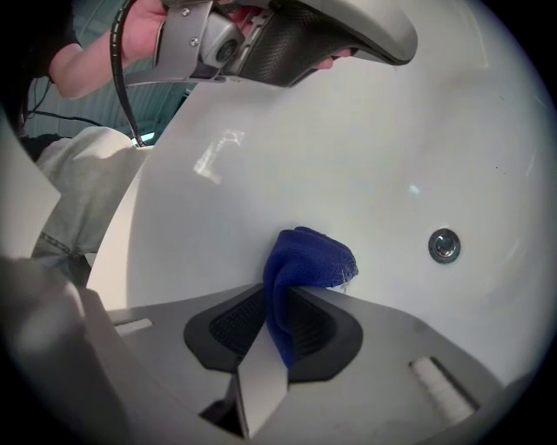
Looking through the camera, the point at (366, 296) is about 7 inches away.
